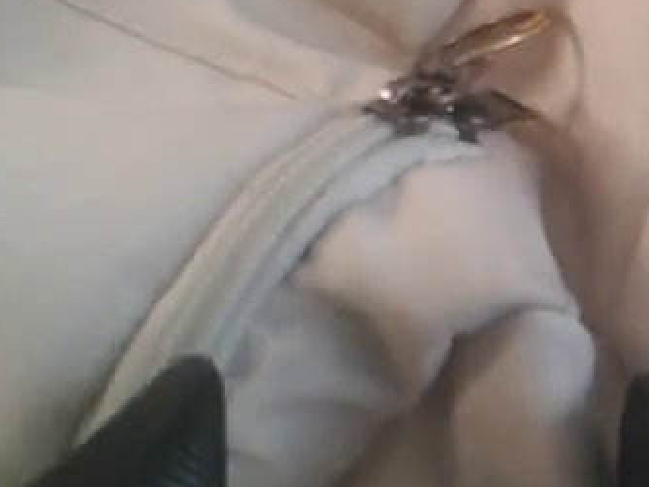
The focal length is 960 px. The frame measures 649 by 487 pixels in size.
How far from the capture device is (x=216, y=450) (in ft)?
0.380

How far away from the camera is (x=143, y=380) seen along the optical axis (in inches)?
4.99

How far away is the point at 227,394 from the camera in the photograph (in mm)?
127

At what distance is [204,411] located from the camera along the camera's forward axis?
0.108 m

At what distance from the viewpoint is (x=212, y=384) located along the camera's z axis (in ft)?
0.367

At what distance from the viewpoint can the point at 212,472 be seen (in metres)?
0.114
